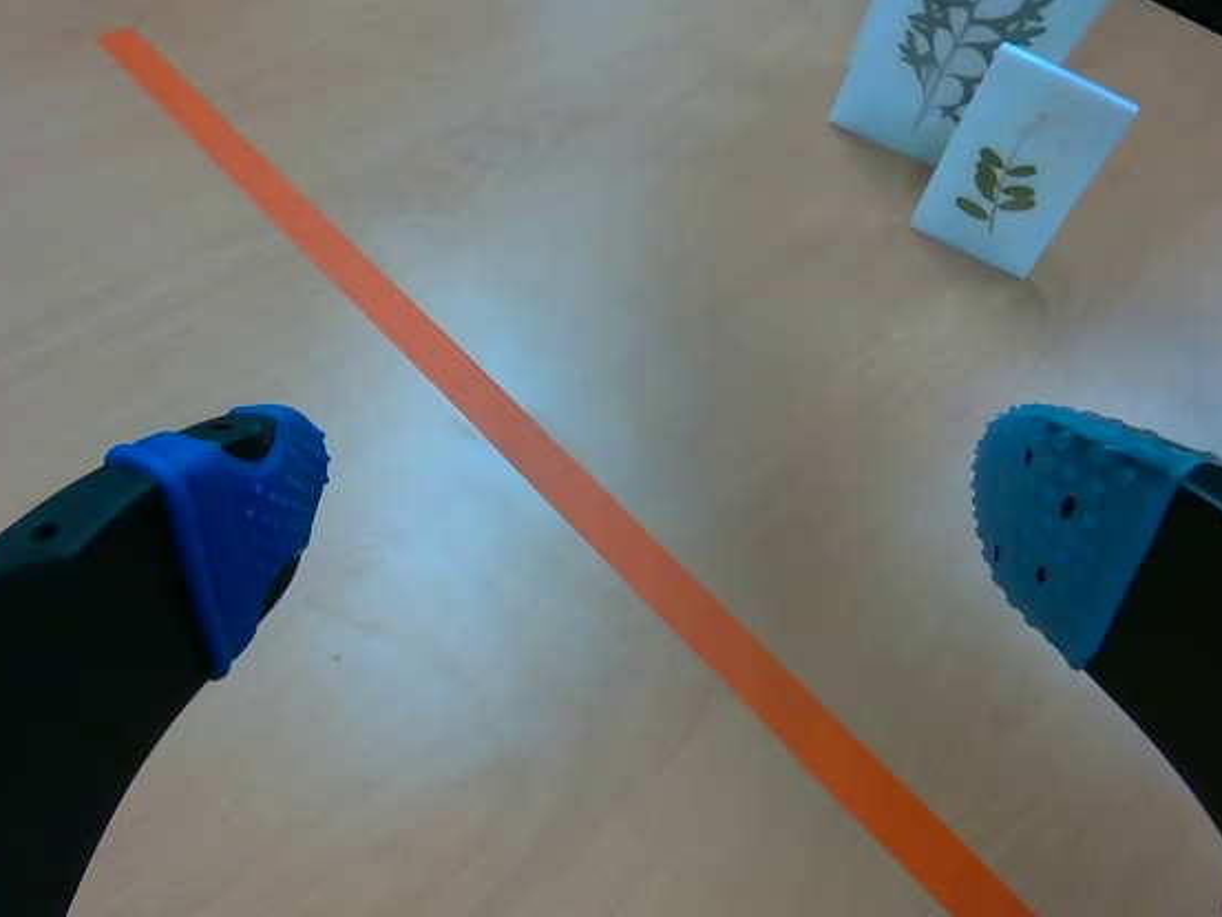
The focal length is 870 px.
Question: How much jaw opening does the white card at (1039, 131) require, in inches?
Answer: roughly 2.4 in

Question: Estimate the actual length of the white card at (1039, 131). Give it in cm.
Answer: roughly 9.0 cm

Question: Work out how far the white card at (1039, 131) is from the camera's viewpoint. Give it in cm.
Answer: roughly 36.8 cm

